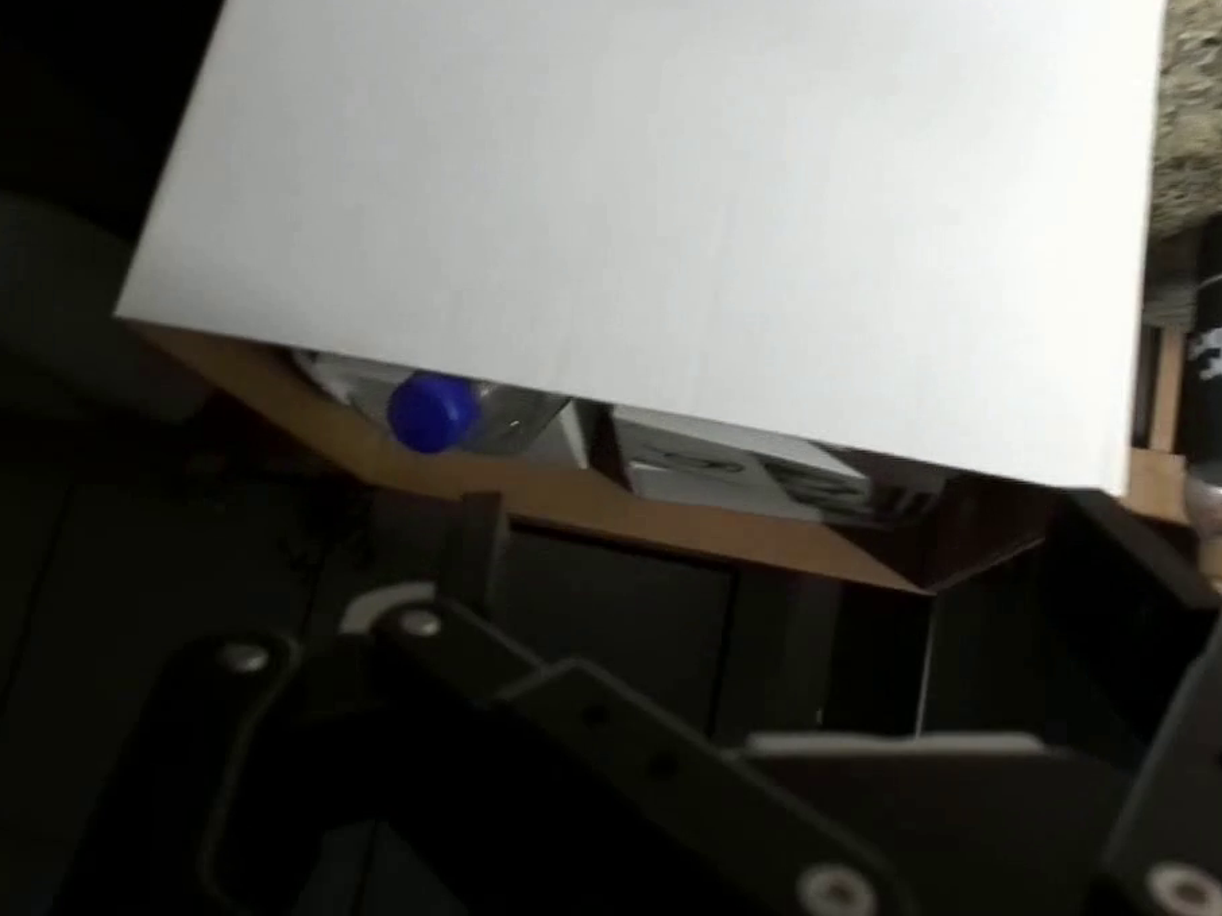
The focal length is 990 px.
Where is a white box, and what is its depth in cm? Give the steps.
Pixel: (715, 182)
Endpoints: (177, 141), (1143, 219)
Apparent size = √((1143 − 177)² + (219 − 141)²) = 969 px
Actual size ≈ 38.3 cm
Distance = focal length × actual size ÷ apparent size = 990 × 38.3 ÷ 969 = 39.1 cm
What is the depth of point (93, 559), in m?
4.208
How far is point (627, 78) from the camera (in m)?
0.399
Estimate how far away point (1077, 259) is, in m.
0.362
